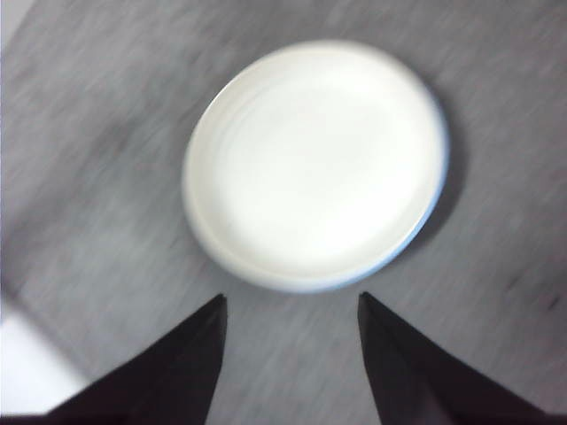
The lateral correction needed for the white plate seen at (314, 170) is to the right.
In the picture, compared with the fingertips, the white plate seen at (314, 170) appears higher.
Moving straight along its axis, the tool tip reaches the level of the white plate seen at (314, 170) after 211 millimeters.
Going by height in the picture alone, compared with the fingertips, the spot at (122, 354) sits lower.
